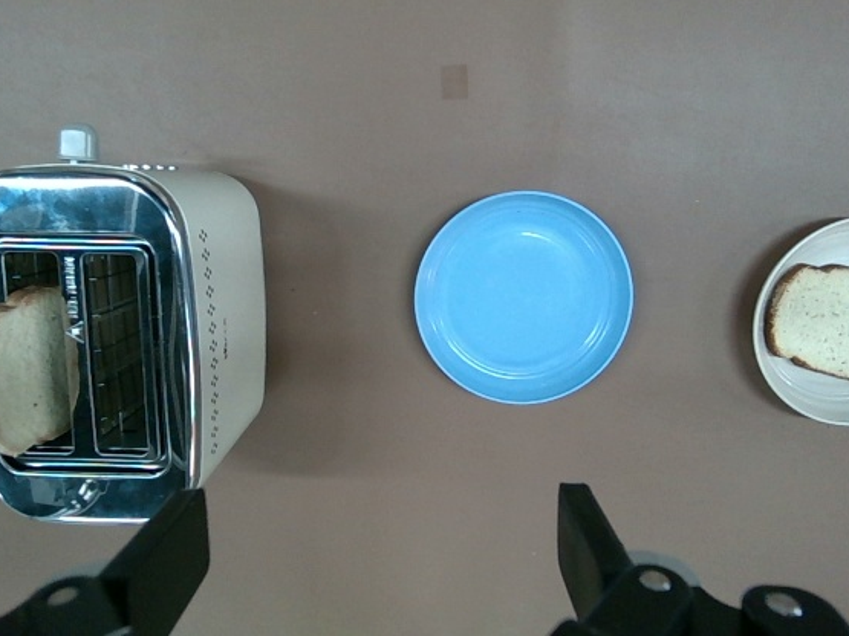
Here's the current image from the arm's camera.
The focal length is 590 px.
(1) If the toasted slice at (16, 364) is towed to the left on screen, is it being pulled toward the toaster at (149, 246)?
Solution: no
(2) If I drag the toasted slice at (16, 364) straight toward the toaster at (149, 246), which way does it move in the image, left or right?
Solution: right
